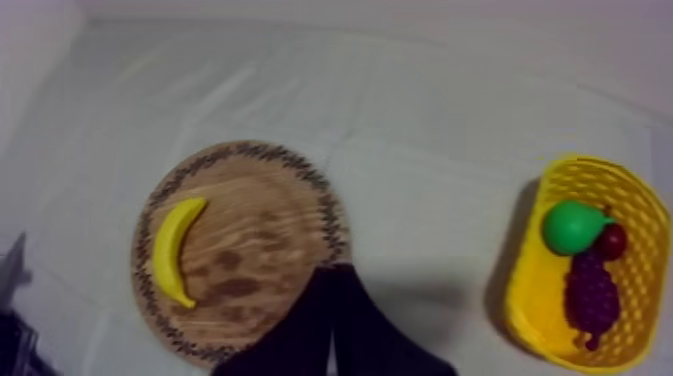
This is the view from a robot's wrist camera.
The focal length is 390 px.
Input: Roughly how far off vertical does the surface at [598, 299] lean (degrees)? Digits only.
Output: 74
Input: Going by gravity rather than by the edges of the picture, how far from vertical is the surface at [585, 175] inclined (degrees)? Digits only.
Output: 5
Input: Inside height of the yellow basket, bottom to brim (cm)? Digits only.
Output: 10.6
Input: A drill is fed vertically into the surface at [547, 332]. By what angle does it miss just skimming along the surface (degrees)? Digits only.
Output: 87
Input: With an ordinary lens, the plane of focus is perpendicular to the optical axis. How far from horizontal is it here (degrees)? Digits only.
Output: 24
